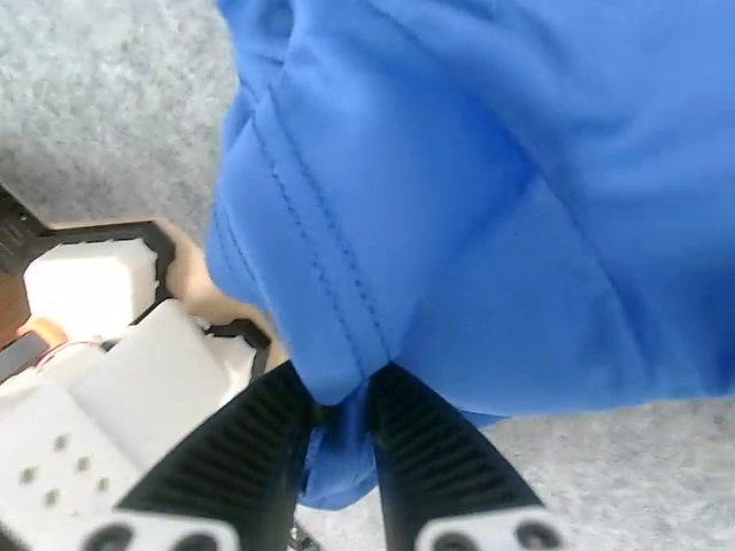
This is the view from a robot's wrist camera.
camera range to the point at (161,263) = 8.3 inches
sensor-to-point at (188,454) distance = 3.5 inches
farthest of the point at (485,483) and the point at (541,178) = The point at (541,178)
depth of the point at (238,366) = 8.5 inches
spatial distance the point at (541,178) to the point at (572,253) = 0.9 inches
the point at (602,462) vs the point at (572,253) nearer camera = The point at (572,253)
